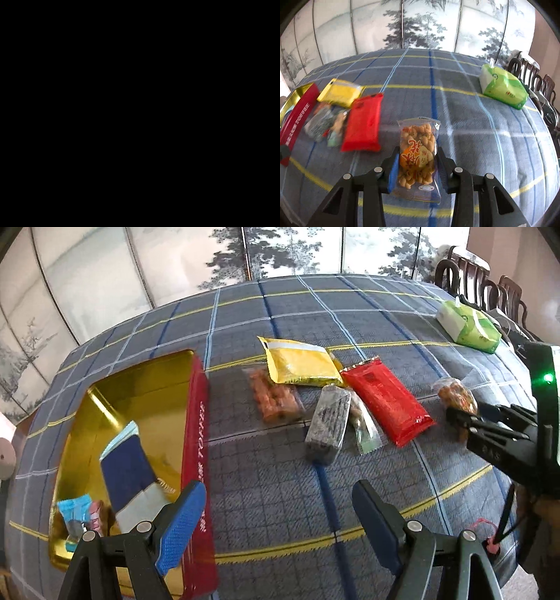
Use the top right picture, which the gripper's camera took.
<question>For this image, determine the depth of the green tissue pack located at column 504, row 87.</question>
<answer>0.176 metres</answer>
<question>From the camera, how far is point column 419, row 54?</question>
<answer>0.373 metres</answer>
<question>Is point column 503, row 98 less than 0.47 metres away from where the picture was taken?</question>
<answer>Yes</answer>
